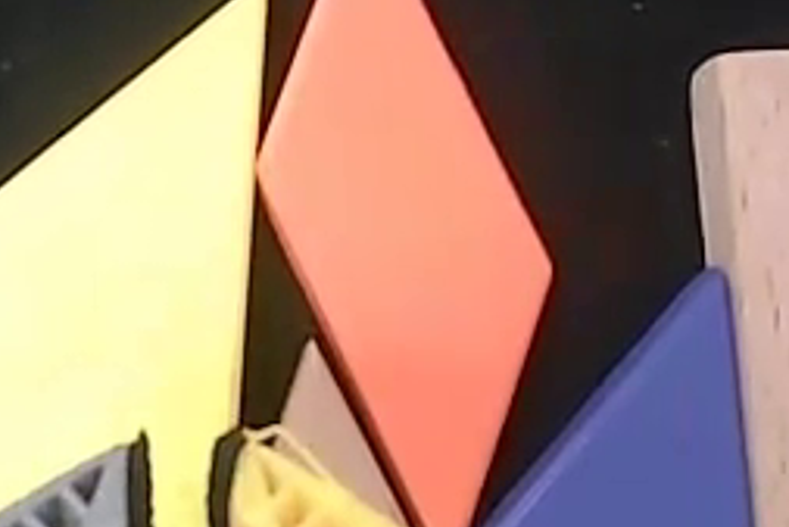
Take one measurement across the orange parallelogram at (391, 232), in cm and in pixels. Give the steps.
Actual size ≈ 2.7 cm
Edge pixels: (299, 278), (509, 175)
Size in pixels = √((509 − 299)² + (278 − 175)²) = 234 px
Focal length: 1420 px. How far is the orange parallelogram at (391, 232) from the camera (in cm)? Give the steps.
Distance from the camera = focal length × actual size / size in pixels = 1420 × 2.7 / 234 = 16.4 cm
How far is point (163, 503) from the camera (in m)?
0.151
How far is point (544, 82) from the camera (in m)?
0.163
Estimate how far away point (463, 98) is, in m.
0.160
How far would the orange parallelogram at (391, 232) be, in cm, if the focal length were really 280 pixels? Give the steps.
Distance from the camera = focal length × actual size / size in pixels = 280 × 2.7 / 234 = 3.2 cm
